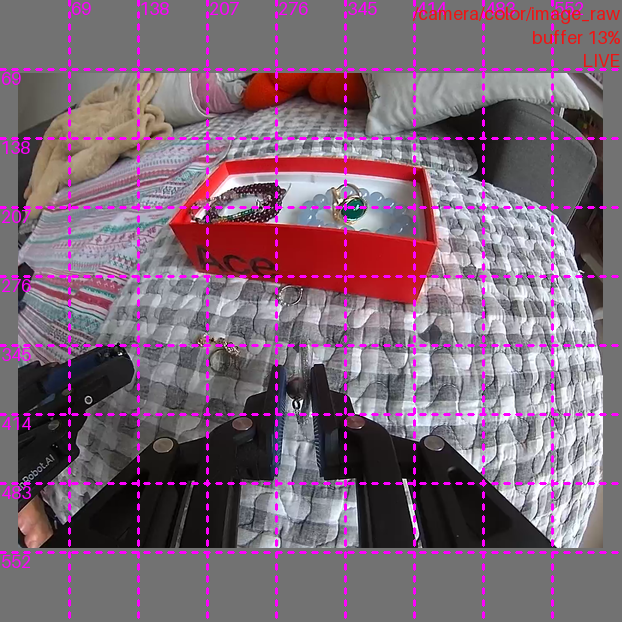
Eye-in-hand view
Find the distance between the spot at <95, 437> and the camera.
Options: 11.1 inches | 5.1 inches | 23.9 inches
5.1 inches
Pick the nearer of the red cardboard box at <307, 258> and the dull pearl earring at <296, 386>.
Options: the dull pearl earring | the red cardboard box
the dull pearl earring
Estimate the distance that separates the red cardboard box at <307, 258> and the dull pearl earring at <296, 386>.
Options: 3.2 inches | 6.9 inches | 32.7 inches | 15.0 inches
3.2 inches
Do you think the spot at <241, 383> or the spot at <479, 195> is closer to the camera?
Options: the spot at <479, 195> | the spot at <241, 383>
the spot at <241, 383>
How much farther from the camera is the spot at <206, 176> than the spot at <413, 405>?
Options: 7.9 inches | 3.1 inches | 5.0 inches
7.9 inches
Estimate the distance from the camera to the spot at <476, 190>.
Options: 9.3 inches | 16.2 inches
9.3 inches
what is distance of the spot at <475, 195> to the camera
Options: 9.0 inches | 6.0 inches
9.0 inches
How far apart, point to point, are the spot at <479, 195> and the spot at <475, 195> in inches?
0.4 inches
